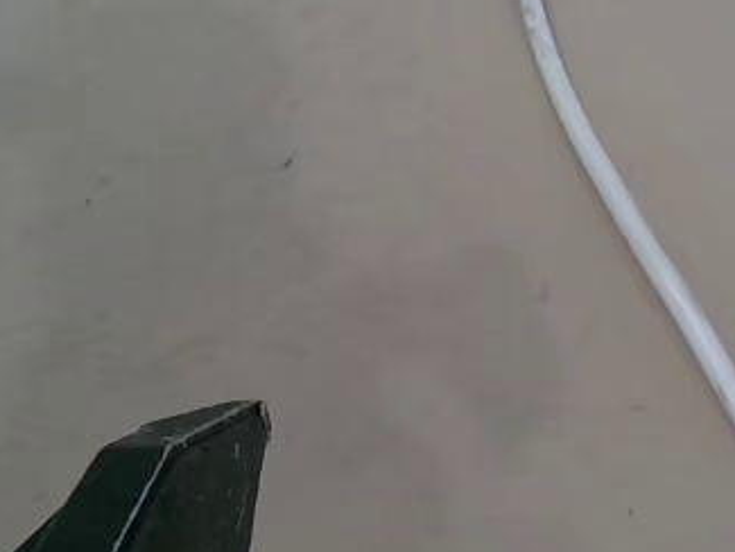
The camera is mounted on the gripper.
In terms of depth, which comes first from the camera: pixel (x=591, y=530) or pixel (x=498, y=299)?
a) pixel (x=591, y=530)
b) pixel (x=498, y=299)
a)

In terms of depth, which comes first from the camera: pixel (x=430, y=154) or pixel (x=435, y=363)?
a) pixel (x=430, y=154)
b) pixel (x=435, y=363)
b)

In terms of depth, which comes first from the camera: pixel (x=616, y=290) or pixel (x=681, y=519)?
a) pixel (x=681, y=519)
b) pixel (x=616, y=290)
a)

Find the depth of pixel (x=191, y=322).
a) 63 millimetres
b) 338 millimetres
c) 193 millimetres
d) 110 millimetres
c)

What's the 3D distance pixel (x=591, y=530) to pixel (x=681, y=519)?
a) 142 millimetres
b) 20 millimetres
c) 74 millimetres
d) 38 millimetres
b)

